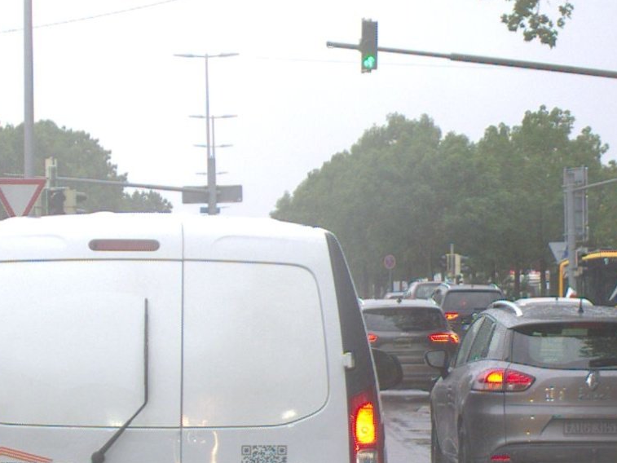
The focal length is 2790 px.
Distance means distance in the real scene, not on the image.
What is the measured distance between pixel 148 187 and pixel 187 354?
54cm

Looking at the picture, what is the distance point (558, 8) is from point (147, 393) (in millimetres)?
33234

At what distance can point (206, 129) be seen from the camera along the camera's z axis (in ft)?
29.3

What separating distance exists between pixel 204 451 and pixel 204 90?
114cm

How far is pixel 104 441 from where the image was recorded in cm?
881

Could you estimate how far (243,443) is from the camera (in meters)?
8.86

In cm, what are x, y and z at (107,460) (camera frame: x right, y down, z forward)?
(-64, 72, 882)

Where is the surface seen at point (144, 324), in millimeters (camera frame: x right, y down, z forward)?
(-522, 294, 8871)

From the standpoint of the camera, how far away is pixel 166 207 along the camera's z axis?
8.92 meters

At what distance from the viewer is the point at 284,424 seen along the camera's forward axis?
349 inches

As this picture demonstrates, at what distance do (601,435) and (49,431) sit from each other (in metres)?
10.8

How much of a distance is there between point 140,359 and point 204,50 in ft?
3.26

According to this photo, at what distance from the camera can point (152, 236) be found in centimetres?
896

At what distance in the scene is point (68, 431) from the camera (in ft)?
28.9

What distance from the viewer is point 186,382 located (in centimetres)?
884

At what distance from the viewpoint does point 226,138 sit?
8866 mm

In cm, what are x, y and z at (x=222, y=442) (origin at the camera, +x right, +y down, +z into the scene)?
(-27, 66, 884)
